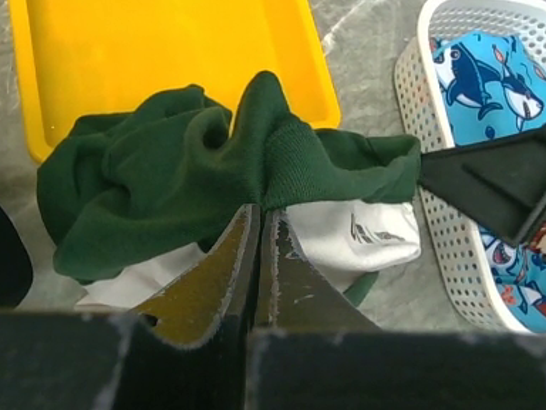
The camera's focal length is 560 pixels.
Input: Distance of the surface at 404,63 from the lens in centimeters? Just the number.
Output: 55.1
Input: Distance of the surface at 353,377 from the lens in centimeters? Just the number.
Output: 3.3
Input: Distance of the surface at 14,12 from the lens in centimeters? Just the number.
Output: 38.9
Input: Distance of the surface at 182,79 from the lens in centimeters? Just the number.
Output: 49.3
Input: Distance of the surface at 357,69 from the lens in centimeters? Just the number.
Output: 57.3
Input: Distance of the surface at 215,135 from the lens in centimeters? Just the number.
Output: 19.2
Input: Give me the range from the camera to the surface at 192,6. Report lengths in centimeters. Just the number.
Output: 51.4
